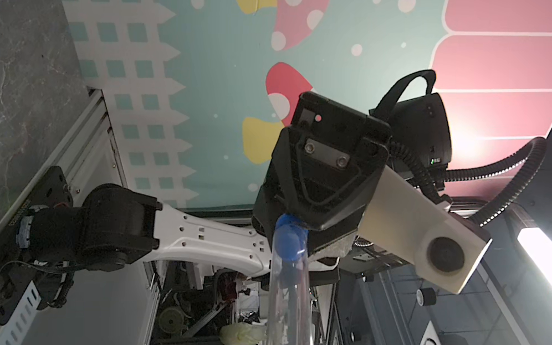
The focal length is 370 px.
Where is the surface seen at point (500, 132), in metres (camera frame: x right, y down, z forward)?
(0.481, -0.079, 0.785)

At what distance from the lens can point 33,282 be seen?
0.47 meters

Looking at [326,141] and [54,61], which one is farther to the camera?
[54,61]

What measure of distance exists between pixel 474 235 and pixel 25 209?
48.0cm

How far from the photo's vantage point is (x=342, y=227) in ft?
0.78

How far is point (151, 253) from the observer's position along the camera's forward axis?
1.565 ft

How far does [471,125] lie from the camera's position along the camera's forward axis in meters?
0.77

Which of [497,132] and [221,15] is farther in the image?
[497,132]

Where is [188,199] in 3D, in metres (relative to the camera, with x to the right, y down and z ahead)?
(-0.195, 0.057, 0.836)

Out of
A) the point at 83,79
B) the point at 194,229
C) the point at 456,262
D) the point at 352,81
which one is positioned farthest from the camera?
the point at 352,81

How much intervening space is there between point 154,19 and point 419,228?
566 mm

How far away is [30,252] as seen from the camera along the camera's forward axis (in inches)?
17.23

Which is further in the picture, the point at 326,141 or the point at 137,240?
the point at 137,240

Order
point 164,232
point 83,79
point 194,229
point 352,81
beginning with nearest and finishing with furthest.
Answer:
point 164,232 → point 194,229 → point 83,79 → point 352,81

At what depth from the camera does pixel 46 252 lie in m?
0.44

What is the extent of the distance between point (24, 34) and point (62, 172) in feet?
0.59

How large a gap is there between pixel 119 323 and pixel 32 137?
431mm

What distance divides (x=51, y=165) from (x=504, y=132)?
0.84 metres

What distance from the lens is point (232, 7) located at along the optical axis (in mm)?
632

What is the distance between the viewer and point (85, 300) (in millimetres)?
611

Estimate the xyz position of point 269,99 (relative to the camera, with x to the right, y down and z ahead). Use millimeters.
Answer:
(-12, -132, 724)

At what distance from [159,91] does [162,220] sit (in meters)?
0.30

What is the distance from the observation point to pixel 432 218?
9.42 inches
